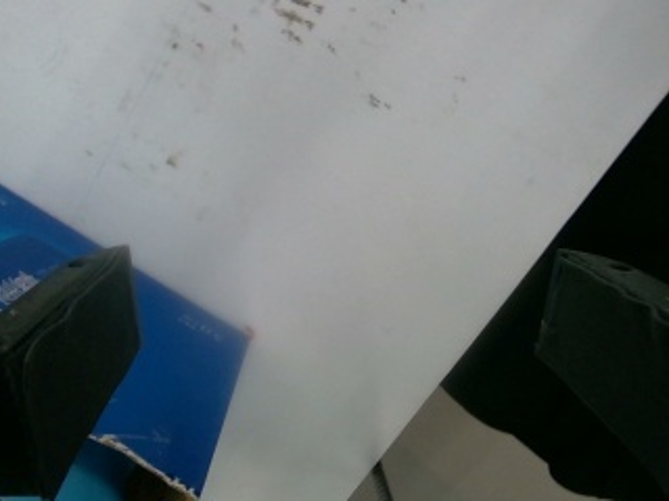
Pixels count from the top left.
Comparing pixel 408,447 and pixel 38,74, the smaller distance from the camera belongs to pixel 38,74.
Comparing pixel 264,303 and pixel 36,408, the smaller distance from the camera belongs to pixel 36,408.
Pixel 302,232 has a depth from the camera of 31.9 cm.
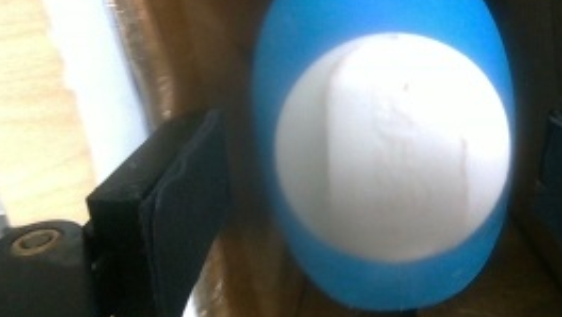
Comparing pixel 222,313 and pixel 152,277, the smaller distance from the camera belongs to pixel 152,277.
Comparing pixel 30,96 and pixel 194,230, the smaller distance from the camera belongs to pixel 194,230.
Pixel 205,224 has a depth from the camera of 8.6 cm.
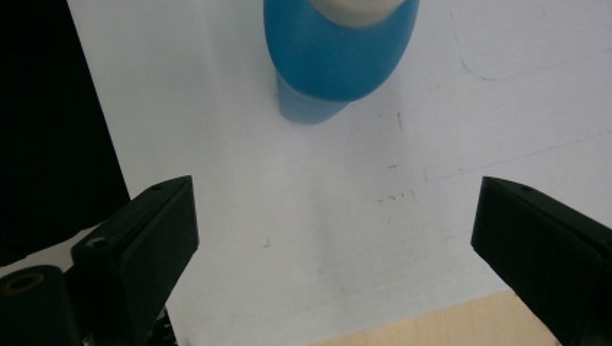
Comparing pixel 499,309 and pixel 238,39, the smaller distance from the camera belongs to pixel 238,39.
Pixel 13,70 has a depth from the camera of 31.0 cm.
